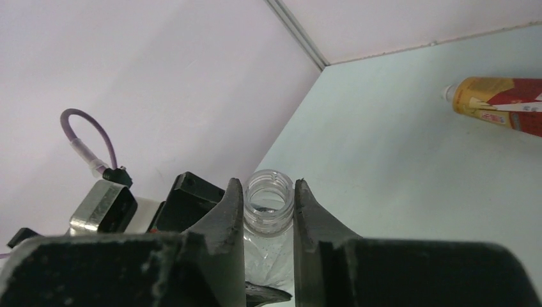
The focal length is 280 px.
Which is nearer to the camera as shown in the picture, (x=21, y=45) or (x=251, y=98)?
(x=21, y=45)

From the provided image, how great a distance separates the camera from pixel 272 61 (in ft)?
2.897

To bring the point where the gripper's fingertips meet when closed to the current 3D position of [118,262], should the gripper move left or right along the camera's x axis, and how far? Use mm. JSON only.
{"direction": "left", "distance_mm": 18}

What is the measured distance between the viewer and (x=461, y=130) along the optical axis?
46.3cm

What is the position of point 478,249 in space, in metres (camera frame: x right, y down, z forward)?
(0.025, 0.012, 0.033)

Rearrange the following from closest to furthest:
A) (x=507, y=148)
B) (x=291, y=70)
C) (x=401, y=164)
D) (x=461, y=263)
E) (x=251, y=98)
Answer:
1. (x=461, y=263)
2. (x=507, y=148)
3. (x=401, y=164)
4. (x=251, y=98)
5. (x=291, y=70)

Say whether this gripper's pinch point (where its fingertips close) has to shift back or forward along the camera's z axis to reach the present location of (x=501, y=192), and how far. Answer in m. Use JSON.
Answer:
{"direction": "forward", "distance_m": 0.218}

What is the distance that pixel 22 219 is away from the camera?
605 millimetres

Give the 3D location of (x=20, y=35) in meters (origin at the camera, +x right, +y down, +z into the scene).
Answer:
(-0.524, -0.245, 0.565)

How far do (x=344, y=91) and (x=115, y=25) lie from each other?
0.605m

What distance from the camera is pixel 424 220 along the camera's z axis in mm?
415

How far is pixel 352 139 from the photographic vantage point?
633 millimetres

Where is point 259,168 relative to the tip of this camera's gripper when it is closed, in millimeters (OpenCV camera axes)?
(-43, 27, 691)

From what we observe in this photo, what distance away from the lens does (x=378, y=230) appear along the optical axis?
0.456m

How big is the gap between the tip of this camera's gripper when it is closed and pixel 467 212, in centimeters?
36.4

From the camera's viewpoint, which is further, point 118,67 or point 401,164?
point 118,67

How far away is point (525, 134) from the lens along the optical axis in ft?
1.284

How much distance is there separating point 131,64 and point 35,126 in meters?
0.249

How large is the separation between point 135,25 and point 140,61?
8.7 centimetres

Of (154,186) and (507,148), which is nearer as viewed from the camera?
(507,148)

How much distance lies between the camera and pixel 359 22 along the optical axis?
2.426ft

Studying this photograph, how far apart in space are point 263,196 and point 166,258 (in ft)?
0.307

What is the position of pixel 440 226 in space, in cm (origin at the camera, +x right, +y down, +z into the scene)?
(24.1, 10.5, 39.5)

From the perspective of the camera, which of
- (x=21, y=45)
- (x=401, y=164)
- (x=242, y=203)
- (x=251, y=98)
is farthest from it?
(x=251, y=98)

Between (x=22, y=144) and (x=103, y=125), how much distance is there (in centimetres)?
15.9

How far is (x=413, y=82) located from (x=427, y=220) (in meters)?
0.337

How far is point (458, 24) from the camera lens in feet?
1.932
